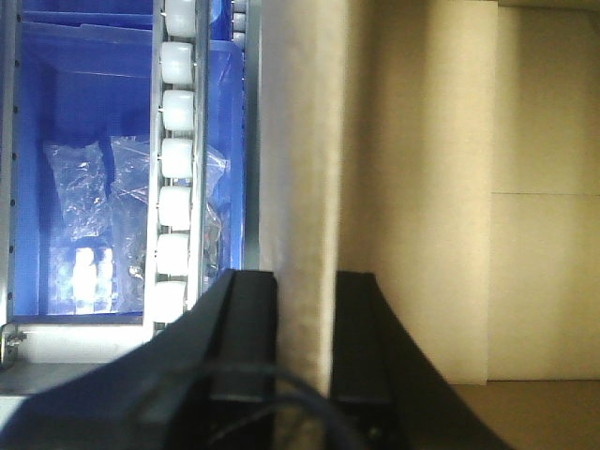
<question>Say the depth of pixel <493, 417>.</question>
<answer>Roughly 28.8 cm</answer>
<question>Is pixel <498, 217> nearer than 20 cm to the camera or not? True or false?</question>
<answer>False</answer>
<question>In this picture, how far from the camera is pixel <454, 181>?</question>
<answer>Roughly 32.8 cm</answer>
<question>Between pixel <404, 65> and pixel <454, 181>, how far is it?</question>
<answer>Roughly 9.0 cm</answer>
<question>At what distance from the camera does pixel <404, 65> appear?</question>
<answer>Roughly 32.9 cm</answer>
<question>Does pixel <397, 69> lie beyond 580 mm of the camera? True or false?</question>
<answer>False</answer>
